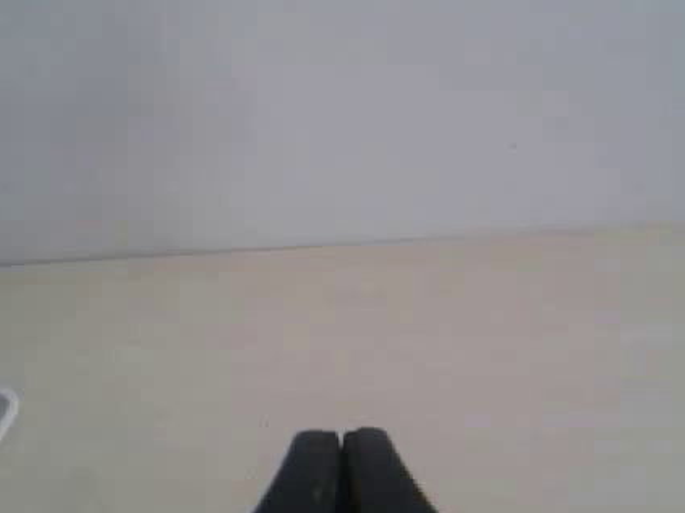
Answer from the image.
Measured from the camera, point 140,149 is 65.9cm away.
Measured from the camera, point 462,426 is 45.5cm away.
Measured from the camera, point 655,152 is 64.5cm away.
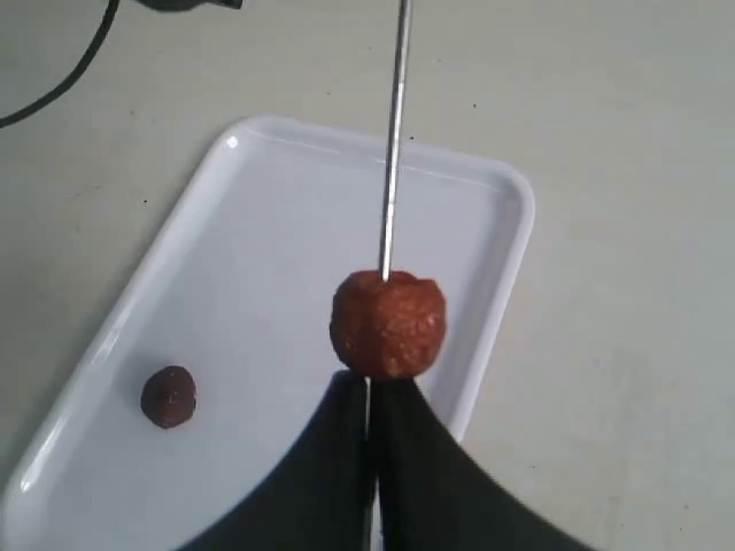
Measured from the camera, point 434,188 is 30.2cm away.
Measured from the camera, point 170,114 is 37.7cm away.
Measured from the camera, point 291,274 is 29.9cm away.
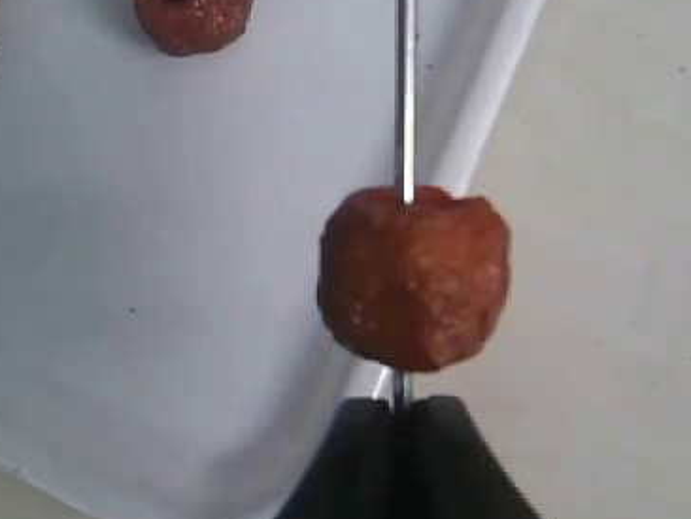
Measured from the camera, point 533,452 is 17.6cm away.
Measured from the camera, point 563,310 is 17.9cm away.
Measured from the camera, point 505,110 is 18.8cm away.
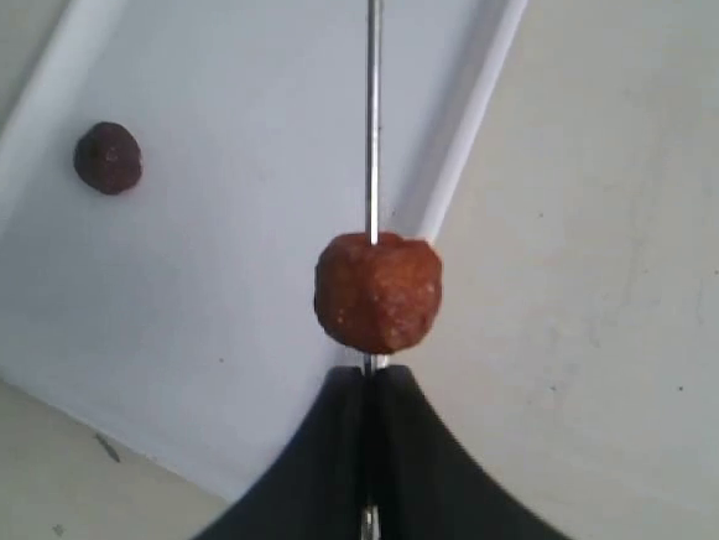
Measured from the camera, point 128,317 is 23.7cm away.
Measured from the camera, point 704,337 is 18.8cm away.
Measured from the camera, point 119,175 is 23.8cm away.
